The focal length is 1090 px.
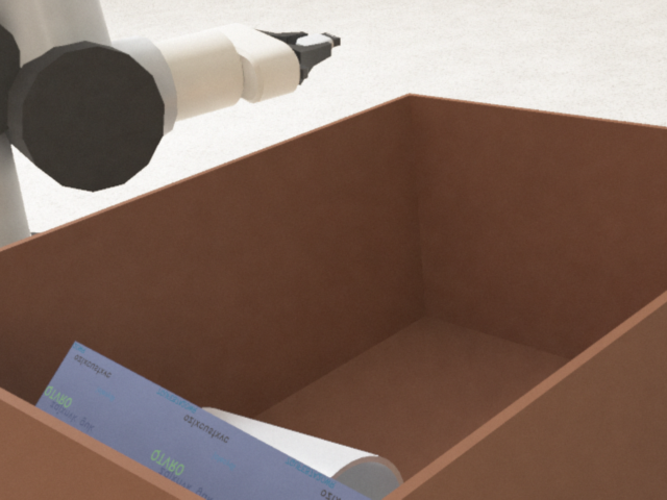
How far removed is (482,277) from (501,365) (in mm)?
65

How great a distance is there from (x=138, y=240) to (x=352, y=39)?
123.8 centimetres

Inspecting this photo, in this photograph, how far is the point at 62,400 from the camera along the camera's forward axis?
0.486 meters

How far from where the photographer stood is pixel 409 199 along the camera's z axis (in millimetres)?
765

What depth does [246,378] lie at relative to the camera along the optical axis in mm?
683

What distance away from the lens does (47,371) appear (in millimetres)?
574

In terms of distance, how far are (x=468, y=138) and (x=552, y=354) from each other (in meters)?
0.156

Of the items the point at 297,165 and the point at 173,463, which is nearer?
the point at 173,463

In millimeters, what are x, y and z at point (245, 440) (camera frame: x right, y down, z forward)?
(-34, 74, 426)

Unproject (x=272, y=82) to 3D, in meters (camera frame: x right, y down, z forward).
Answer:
(-0.051, -0.139, 0.911)

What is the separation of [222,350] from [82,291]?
0.113 metres

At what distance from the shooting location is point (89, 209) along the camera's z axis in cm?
111.4

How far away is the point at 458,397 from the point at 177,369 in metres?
0.180

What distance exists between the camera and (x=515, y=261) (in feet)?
2.390

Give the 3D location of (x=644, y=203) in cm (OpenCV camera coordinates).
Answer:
(18.3, -2.7, 64.4)

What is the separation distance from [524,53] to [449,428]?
100.7 centimetres

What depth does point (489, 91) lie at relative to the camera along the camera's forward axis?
139.3cm

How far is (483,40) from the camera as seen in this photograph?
167.8 centimetres

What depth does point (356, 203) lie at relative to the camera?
0.726 meters
